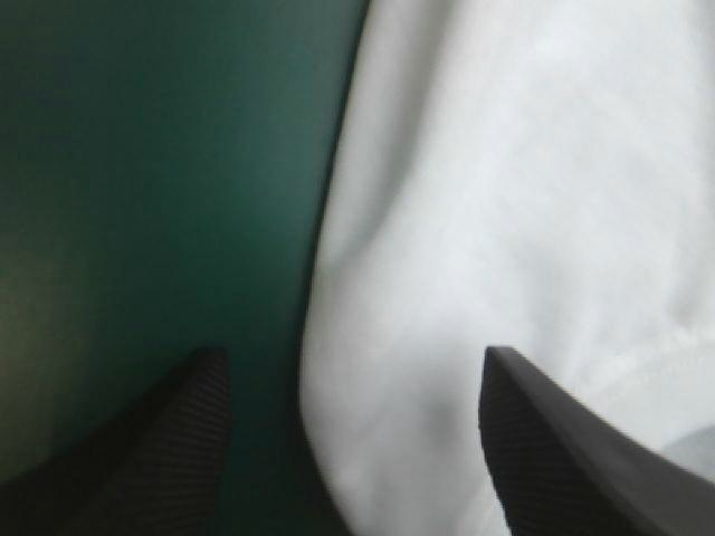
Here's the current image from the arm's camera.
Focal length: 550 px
If you measured straight from the surface at (125, 122) to the surface at (371, 132) with a ruler, what would you get (inches)? A rough figure will do. -> 2 inches
If you measured straight from the surface at (370, 499) to the surface at (202, 332) with a ruler, what would you get (inches)? A rough figure will do. -> 2 inches
If you measured straight from the surface at (303, 264) to the surface at (168, 111) with a ruler, what would you get (inches)? A rough figure will do. -> 2 inches
Guess how far the surface at (371, 132) is from the lens. Use inches. A rough figure will do. -> 5 inches
Could you estimate how far the surface at (125, 122) is from the camera (inches)? A rough figure will do. -> 5 inches
Report the depth value at the surface at (370, 499). Use inches. A rough figure will do. -> 5 inches
